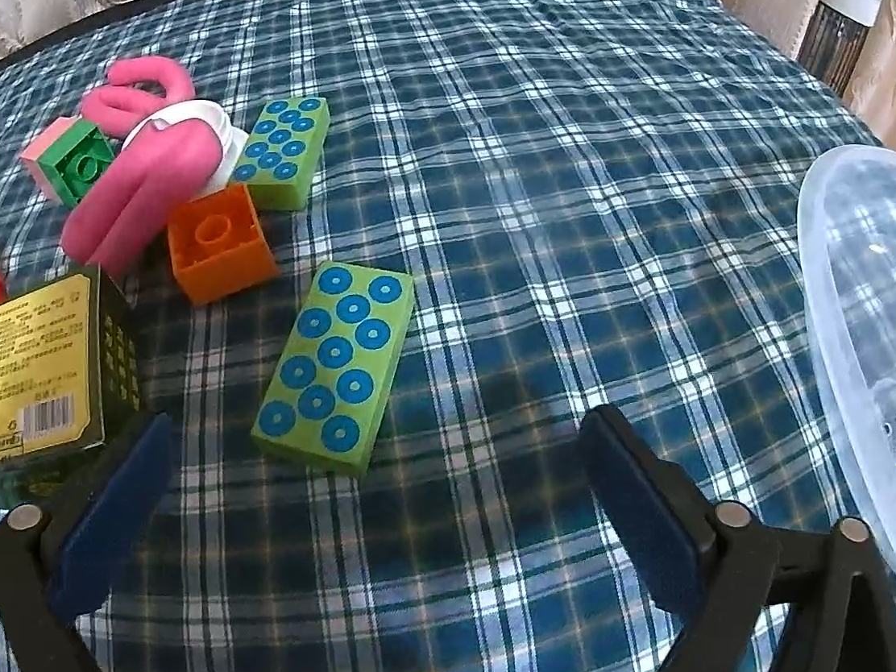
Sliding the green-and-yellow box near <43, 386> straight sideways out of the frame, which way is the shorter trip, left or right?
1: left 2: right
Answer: 1: left
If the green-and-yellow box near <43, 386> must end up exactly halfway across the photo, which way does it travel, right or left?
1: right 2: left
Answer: 1: right
